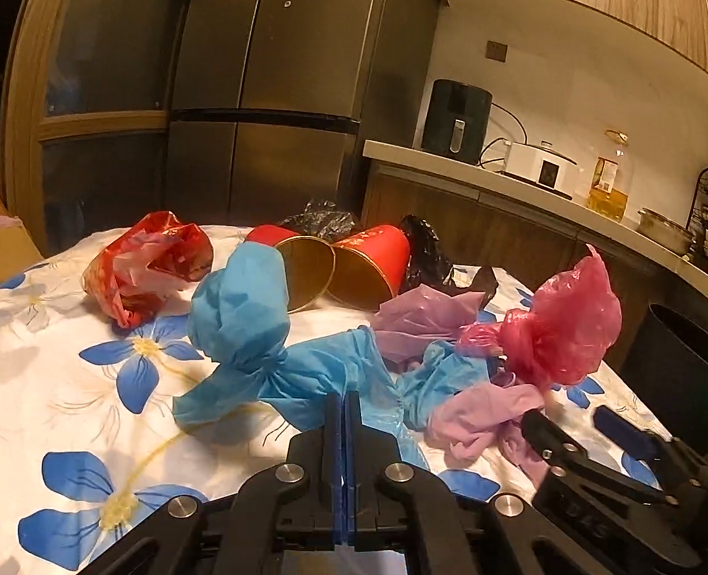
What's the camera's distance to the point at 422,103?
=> About 136.4 centimetres from the camera.
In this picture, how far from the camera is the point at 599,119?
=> About 107.3 centimetres.
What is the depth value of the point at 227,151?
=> It's about 97.6 centimetres away.
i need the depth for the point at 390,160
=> Somewhere near 93.3 centimetres.
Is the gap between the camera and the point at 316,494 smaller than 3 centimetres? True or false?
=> false
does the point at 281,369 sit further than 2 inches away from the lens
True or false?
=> true
